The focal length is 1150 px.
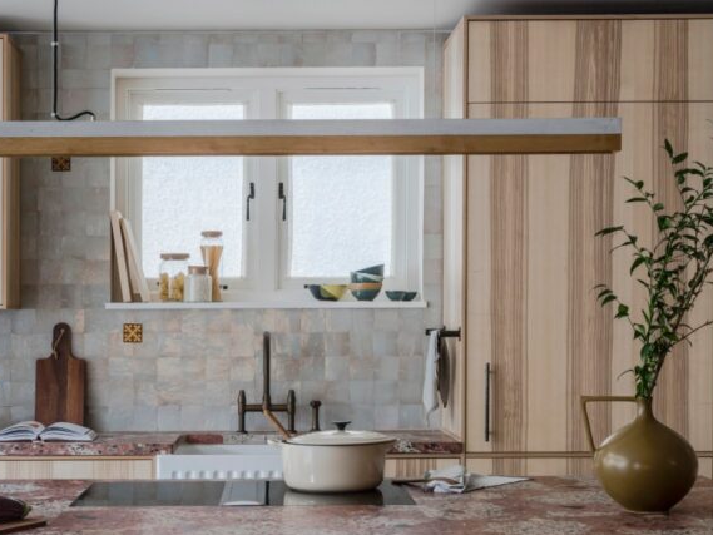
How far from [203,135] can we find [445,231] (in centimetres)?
242

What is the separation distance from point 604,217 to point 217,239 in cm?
167

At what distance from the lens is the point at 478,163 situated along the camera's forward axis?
4461 millimetres

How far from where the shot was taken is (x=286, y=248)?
513 centimetres

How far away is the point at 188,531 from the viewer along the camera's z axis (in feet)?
7.99

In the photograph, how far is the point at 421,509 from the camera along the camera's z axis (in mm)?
2753

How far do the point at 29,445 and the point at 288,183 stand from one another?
1622mm

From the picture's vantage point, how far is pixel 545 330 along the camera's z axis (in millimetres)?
4471

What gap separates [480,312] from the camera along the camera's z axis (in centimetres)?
445

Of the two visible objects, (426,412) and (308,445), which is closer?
(308,445)

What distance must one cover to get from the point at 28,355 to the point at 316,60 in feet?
5.88

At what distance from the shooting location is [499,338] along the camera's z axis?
4450 millimetres

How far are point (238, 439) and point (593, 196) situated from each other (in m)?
1.72

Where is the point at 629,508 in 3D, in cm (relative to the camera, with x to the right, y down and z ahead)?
(64, 57, 272)

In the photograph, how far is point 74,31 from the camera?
196 inches

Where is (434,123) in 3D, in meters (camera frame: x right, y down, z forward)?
(0.18, -0.33, 2.71)

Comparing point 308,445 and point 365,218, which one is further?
point 365,218

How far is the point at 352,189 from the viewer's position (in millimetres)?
5164

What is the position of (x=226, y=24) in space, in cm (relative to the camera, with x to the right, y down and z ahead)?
(-55, -103, 490)

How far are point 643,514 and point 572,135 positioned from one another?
35.7 inches

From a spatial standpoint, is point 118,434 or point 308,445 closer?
point 308,445
